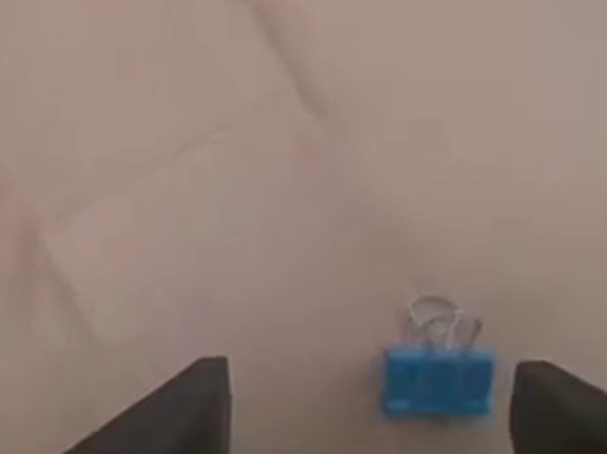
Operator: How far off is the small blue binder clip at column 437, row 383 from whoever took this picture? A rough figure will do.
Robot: Approx. 12 cm
